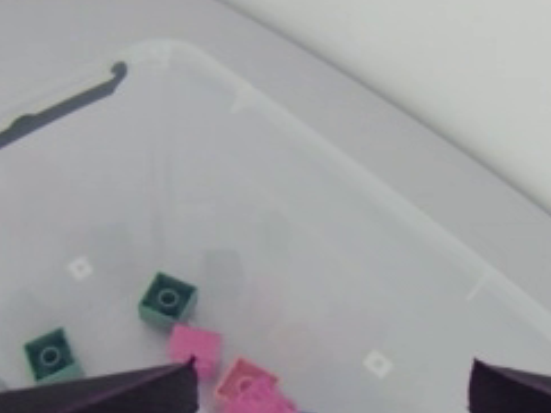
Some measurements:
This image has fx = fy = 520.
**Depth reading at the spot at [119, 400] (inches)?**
2.8 inches

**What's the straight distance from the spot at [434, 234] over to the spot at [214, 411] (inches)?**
7.5 inches

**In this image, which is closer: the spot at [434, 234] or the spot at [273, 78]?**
the spot at [434, 234]

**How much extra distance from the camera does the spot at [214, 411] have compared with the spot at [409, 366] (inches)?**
2.8 inches

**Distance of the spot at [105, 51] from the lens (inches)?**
22.6 inches

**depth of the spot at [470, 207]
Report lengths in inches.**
18.4 inches

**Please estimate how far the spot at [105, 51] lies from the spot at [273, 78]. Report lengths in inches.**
8.1 inches

